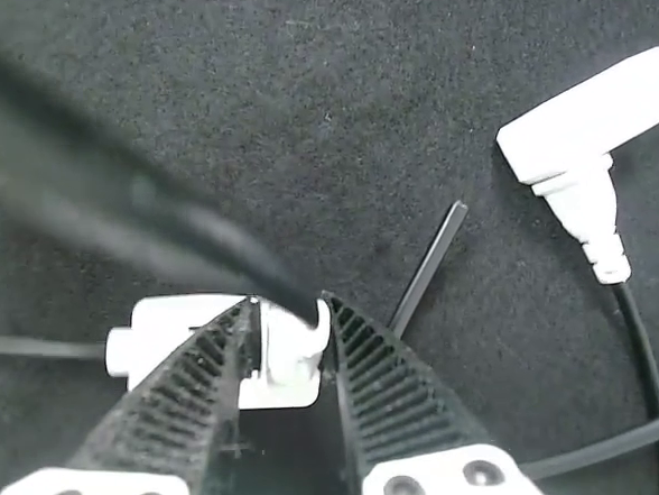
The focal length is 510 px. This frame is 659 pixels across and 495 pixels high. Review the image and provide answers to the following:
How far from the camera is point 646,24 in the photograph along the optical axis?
0.188m

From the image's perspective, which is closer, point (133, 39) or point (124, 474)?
point (124, 474)

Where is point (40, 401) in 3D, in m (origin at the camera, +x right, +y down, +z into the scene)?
(-0.081, 0.043, 0.143)

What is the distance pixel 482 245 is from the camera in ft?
0.541

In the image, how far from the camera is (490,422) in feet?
0.507

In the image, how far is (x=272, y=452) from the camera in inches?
5.76

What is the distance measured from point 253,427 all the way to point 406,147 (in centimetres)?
9.9

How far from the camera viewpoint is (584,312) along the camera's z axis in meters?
0.164

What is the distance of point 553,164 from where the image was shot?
155 millimetres

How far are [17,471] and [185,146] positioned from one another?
104mm

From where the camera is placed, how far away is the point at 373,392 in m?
0.098

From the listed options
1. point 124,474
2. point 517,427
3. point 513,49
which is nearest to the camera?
point 124,474

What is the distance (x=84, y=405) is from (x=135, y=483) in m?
0.082

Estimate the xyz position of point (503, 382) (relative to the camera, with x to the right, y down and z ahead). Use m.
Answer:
(0.053, 0.041, 0.157)

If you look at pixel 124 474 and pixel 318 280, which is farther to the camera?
pixel 318 280

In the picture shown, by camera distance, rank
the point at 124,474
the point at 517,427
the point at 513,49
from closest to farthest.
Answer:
the point at 124,474 < the point at 517,427 < the point at 513,49

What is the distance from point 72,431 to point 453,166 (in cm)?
14.0

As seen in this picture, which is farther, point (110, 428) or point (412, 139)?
point (412, 139)

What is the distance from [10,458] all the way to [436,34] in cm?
18.6

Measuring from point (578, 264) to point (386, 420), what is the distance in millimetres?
107

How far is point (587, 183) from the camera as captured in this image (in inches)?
6.02

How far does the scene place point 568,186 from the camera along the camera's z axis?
0.156 m

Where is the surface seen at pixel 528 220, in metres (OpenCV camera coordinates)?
(0.065, -0.009, 0.168)
